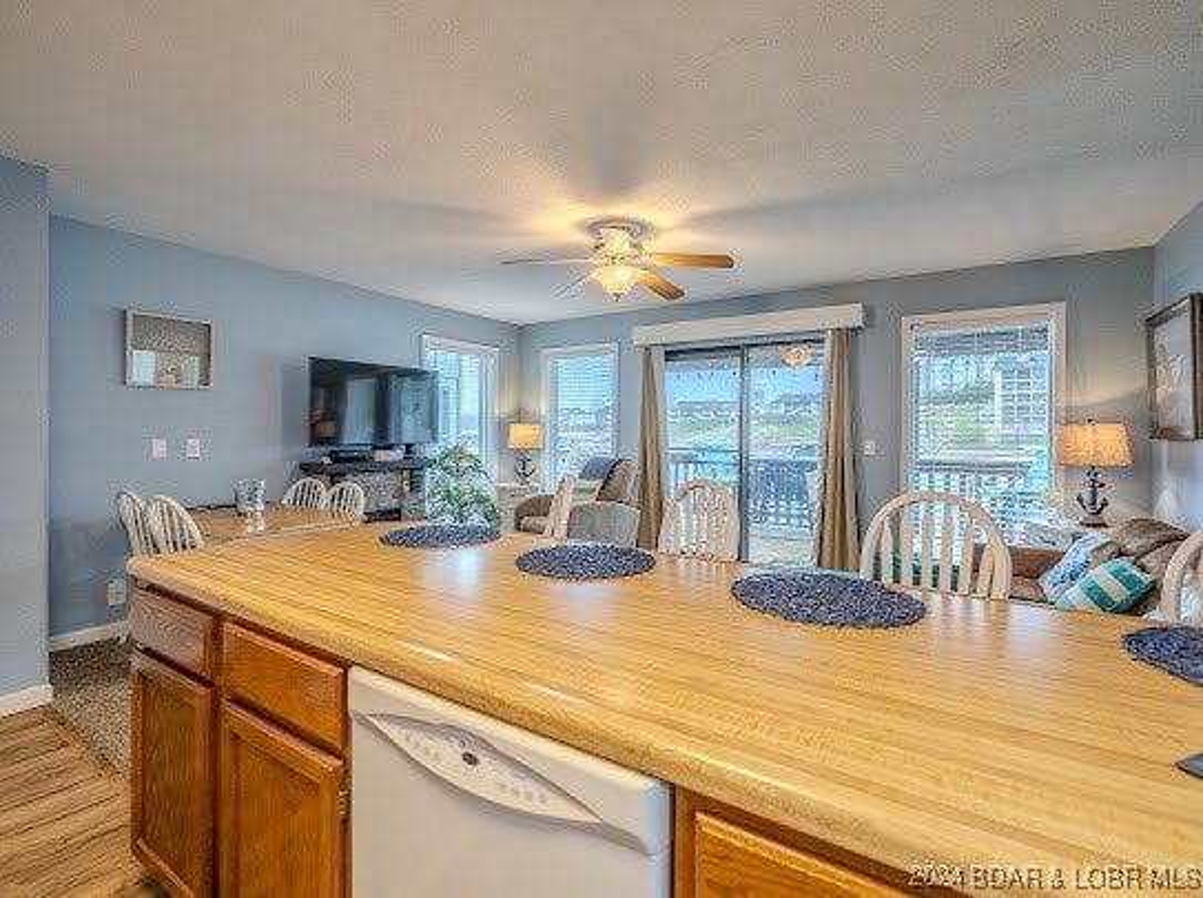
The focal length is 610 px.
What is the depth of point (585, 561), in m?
1.67
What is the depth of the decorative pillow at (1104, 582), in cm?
226.9
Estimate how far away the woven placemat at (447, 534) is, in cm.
203.5
